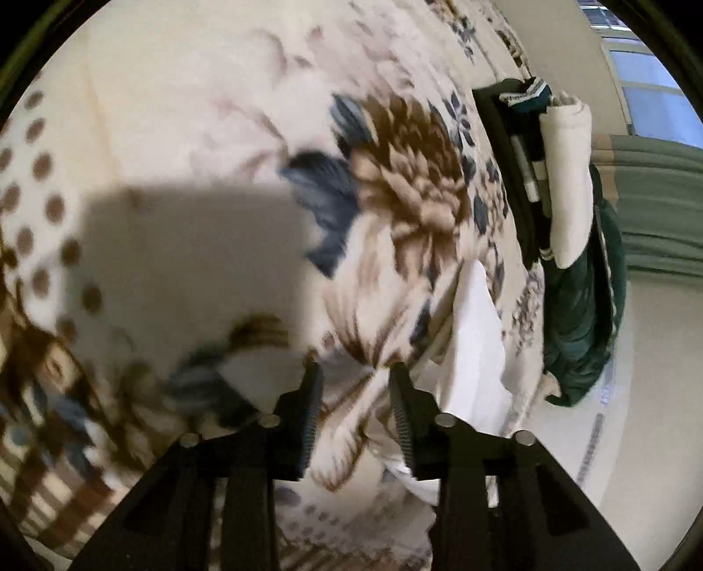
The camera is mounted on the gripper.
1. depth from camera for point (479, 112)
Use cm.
26.9 cm
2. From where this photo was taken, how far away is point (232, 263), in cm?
9.9 cm
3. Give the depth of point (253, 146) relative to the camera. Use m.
0.097 m
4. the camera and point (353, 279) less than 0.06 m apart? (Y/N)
N
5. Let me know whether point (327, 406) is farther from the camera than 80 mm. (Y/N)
Y
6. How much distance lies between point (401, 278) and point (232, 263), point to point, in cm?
10.8 cm
